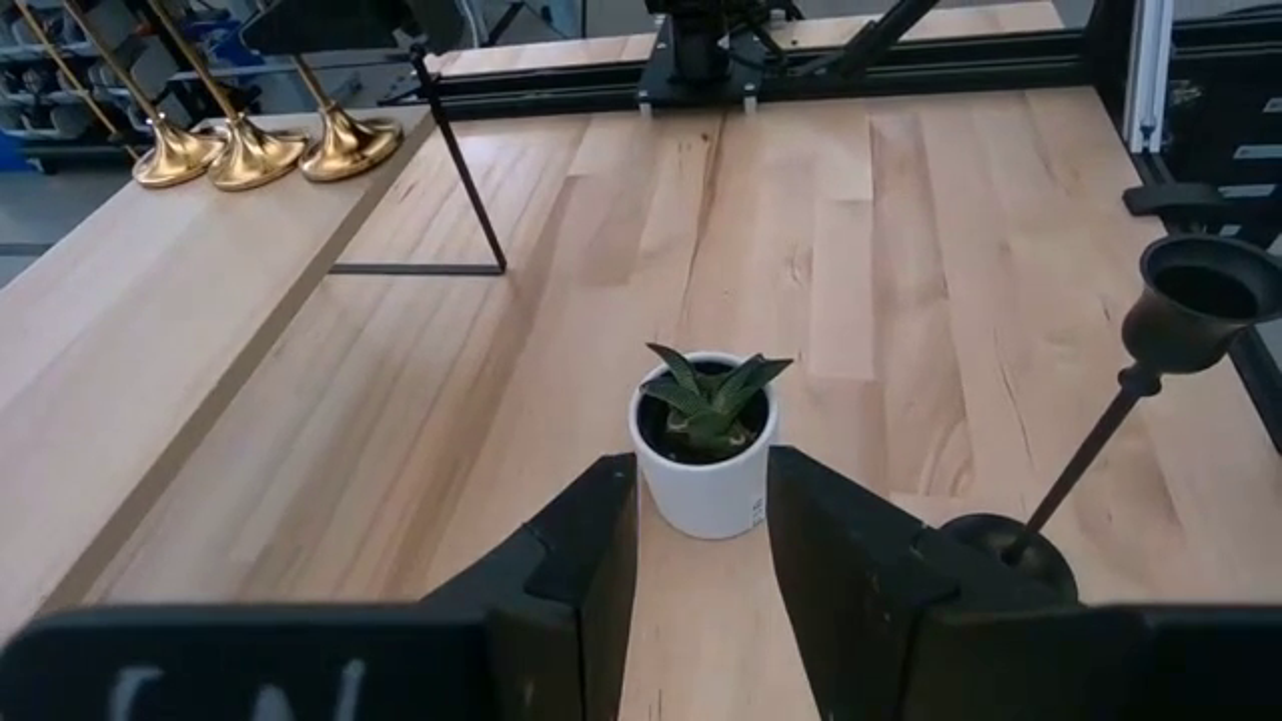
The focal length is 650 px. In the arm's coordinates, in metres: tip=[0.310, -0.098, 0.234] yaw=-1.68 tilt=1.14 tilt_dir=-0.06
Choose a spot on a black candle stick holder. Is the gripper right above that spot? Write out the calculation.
Black candle stick holder: at (1212, 279)
Spot straight below the gripper: below the image
Gap right in the image ≈ 0.136 m
Gap up in the image ≈ 0.070 m
Image right, in the arm's axes = (cos(yaw), sin(yaw)) = (cos(-1.68), sin(-1.68)) = (-0.109, -0.994)
Image up, in the arm's axes = (-sin(yaw), cos(yaw)) = (0.994, -0.109)
Move = gap right × image right + gap up × image up = 0.136 × (-0.109, -0.994) + 0.070 × (0.994, -0.109) = (0.055, -0.143) m
Target = tip + move = (0.310, -0.098) + (0.055, -0.143) = (0.365, -0.241) m
Length of the move = √(0.055² + (-0.143)²) = 0.153 m
Lined up (within 0.02 m)? 0.153 ≥ 0.02, so no
